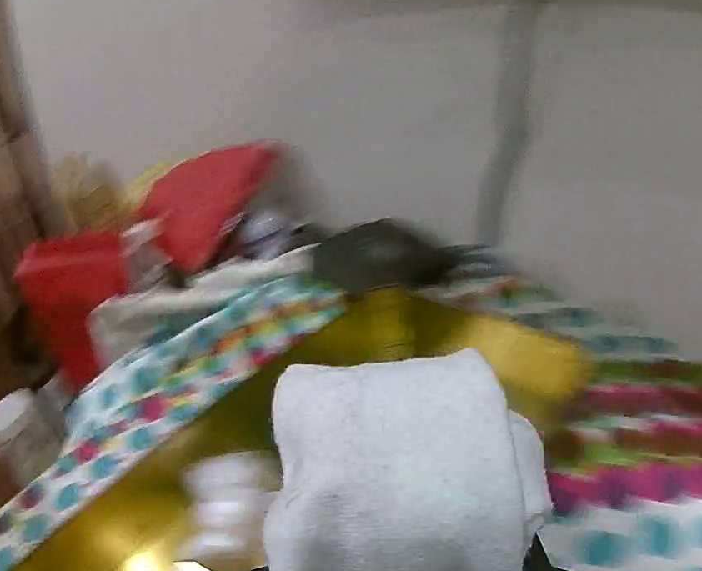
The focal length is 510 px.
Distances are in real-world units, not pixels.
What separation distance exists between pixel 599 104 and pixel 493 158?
109 mm

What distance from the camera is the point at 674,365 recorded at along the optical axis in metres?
0.304

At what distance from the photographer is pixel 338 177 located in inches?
22.28

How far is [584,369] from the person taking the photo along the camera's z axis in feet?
0.803

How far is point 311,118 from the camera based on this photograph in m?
0.556

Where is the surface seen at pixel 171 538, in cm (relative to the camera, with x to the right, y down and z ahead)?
(-10.3, 13.2, 24.6)

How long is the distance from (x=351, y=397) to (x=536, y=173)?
33.0cm

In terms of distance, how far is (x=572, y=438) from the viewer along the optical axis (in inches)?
10.51

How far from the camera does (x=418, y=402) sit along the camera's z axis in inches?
3.82

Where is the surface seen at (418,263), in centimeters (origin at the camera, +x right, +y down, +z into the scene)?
(5.8, -1.9, 44.1)

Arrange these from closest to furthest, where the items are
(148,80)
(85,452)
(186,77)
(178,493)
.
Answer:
(178,493), (85,452), (186,77), (148,80)

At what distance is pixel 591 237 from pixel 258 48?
441mm

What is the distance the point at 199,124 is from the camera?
0.764 m

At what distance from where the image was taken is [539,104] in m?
0.349

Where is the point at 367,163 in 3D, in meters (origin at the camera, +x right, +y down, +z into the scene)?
(0.014, -0.126, 0.519)

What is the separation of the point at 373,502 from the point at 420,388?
27 mm

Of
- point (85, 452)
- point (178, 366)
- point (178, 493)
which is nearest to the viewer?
point (178, 493)

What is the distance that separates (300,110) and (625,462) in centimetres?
48.6

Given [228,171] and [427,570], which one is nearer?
[427,570]

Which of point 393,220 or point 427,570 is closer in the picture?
point 427,570

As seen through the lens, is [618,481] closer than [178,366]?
Yes

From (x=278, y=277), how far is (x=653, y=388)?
331 mm

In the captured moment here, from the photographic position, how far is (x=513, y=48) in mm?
344
